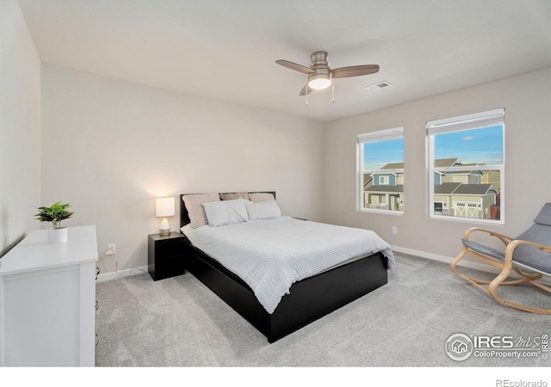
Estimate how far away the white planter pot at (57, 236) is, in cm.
168.9
